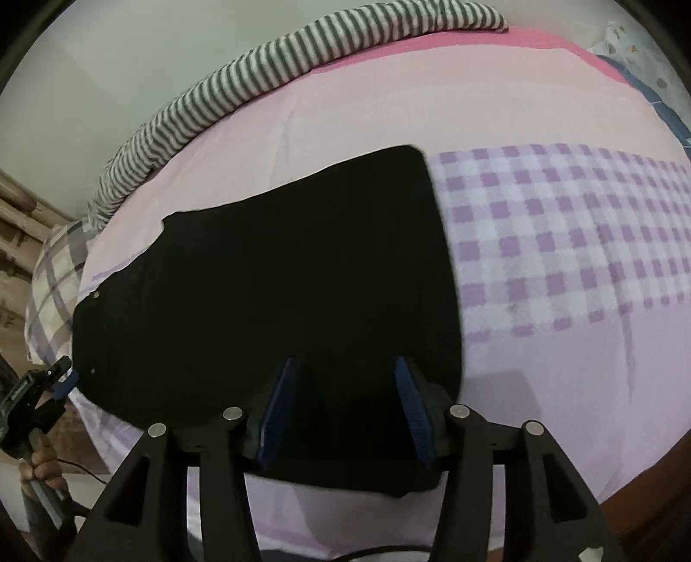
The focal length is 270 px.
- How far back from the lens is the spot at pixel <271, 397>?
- approximately 8.2 centimetres
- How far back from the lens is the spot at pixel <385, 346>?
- approximately 13.3 centimetres
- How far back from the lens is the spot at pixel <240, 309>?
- approximately 17.3 centimetres
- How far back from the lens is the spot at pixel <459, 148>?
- approximately 16.6 centimetres
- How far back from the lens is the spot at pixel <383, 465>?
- approximately 11.5 centimetres
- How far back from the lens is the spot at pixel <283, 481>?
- approximately 12.7 centimetres
